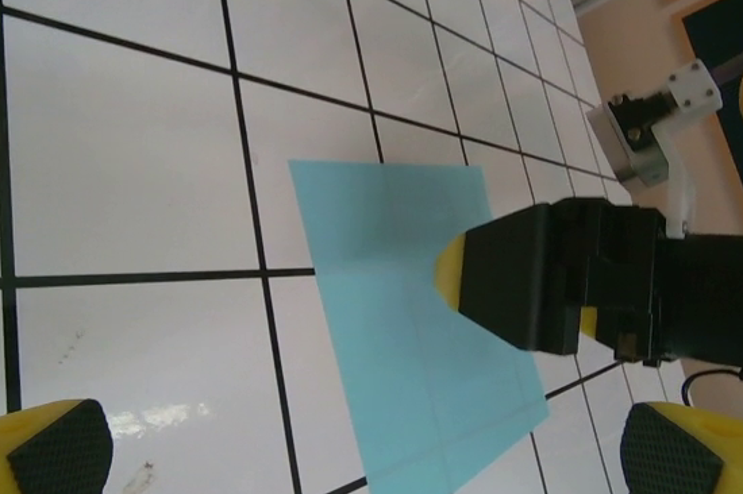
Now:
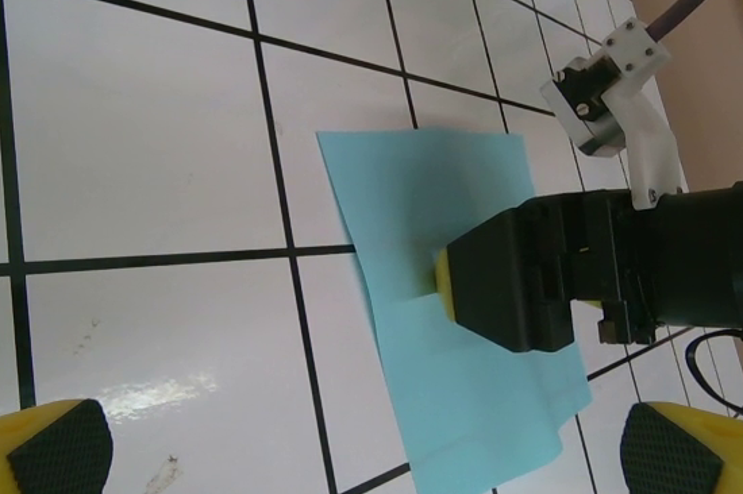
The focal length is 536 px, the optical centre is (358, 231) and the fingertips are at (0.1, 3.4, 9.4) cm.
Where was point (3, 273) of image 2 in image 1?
out of view
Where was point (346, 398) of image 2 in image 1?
[312, 413]
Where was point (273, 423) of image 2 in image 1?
[244, 434]
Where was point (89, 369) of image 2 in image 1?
[73, 378]
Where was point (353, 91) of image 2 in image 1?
[323, 124]
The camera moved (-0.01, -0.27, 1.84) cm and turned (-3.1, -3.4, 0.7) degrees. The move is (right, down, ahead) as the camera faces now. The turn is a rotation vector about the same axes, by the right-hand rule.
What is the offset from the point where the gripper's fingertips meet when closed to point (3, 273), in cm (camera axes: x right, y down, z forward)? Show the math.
Same point in image 1: out of view, so can't triangulate
Depth ≈ 15.4 cm
Right of the camera = (x − centre x) × depth ÷ focal length = (3 − 358) × 15.4 ÷ 536 = -10.2 cm
Down from the camera = (y − centre y) × depth ÷ focal length = (273 − 231) × 15.4 ÷ 536 = 1.2 cm
Offset = (right, down, depth) − fingertips = (-10.2, 1.2, 15.4) − (0.1, 3.4, 9.4) = (-10.3, -2.2, 6.0) cm
Between the fingers? no
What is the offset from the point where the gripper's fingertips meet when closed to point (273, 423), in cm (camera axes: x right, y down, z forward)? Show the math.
Same point in image 1: (244, 434)
Lens distortion: small
Corrected for the turn = (244, 434) rotated by (3.1, 3.4, -0.7) degrees = (281, 401)
Parallax in y = 401 − 423 = -22 px
Pixels from centre = 401 − 231 = 170 px
Depth = (focal length × move down − pixels from centre × move ahead) ÷ parallax = (536 × (-0.27) − 170 × 1.84) ÷ (-22) = (-144.72 − 312.8) ÷ (-22) = -457.52 ÷ (-22) = 20.8 cm
Right of the camera = (x − centre x) × depth ÷ focal length = (273 − 358) × 20.8 ÷ 536 = -3.3 cm
Down from the camera = (y − centre y) × depth ÷ focal length = (423 − 231) × 20.8 ÷ 536 = 7.5 cm
Offset = (right, down, depth) − fingertips = (-3.3, 7.5, 20.8) − (0.1, 3.4, 9.4) = (-3.4, 4.1, 11.4) cm
Between the fingers? no
